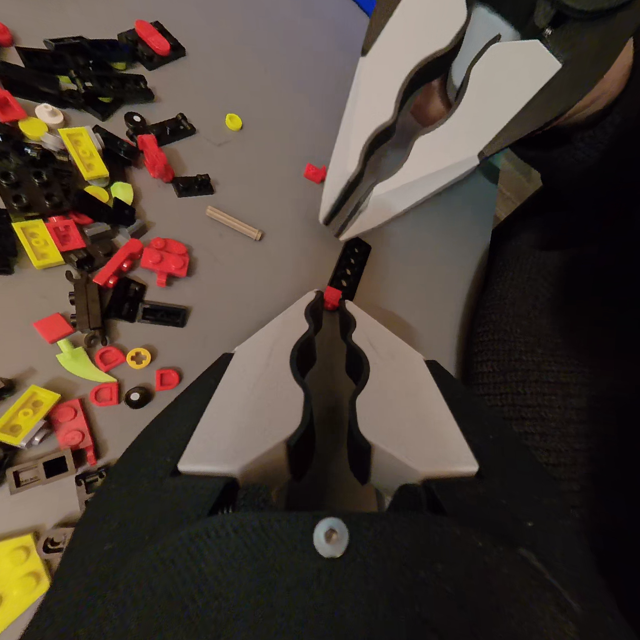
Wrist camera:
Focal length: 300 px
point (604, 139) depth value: 0.196 meters
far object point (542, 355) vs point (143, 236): point (542, 355)
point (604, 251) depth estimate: 0.181 meters
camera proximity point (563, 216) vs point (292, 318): point (292, 318)
